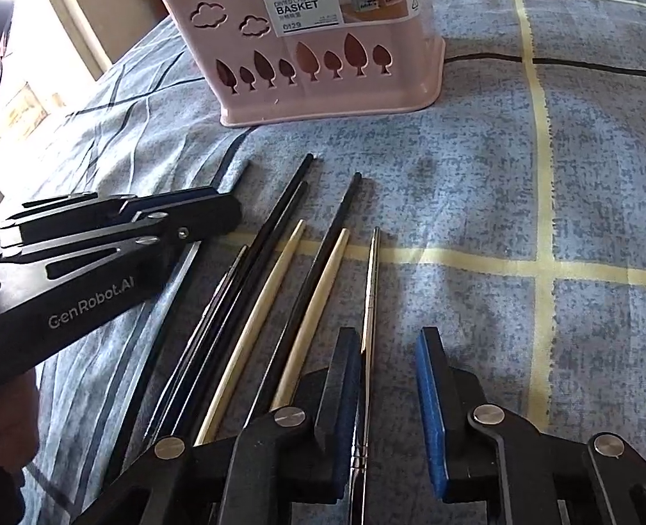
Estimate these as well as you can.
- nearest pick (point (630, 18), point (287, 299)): point (287, 299)
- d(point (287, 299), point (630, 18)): 335 millimeters
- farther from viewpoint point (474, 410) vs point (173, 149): point (173, 149)
